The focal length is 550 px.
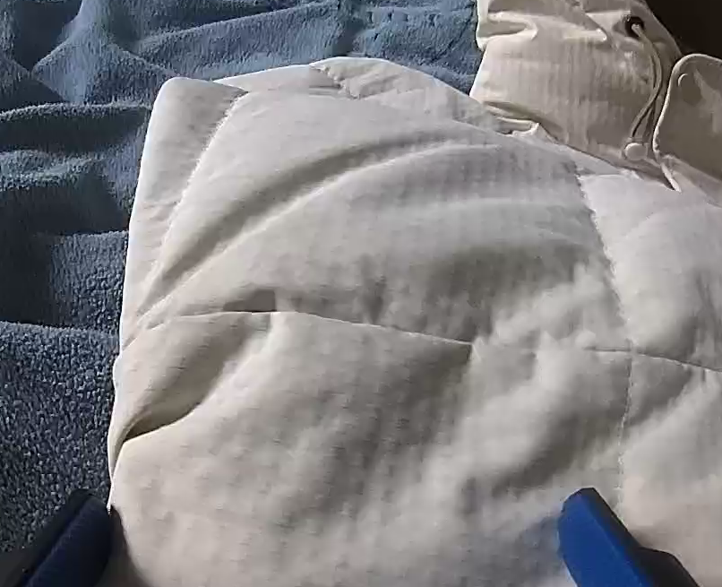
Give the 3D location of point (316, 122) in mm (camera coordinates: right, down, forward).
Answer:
(-14, -56, 174)

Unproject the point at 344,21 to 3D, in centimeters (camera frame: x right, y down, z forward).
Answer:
(-0.9, -17.9, 33.1)

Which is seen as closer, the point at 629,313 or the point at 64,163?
the point at 629,313

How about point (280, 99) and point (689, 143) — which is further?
point (689, 143)

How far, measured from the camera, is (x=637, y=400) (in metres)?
0.123

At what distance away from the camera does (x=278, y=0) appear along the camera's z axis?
33.8 centimetres

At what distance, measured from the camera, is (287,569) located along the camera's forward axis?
0.304 ft

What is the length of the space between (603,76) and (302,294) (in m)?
0.219

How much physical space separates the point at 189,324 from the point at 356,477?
5.1cm

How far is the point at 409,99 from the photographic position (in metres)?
0.248

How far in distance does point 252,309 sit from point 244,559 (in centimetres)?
5.6

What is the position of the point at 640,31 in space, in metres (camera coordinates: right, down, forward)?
(0.145, -0.138, 0.235)

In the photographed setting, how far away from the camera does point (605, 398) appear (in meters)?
0.122

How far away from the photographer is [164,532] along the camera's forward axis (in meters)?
0.095

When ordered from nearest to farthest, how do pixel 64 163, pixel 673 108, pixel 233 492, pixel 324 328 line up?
pixel 233 492 → pixel 324 328 → pixel 64 163 → pixel 673 108

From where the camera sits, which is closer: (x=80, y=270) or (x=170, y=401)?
(x=170, y=401)

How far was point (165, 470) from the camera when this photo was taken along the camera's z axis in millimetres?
102

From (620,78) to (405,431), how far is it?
0.234 meters

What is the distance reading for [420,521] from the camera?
0.100 m

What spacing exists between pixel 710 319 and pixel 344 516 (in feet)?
0.393

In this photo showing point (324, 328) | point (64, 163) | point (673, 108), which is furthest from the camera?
point (673, 108)

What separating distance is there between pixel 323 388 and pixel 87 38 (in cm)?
27.8

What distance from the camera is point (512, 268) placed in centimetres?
14.2
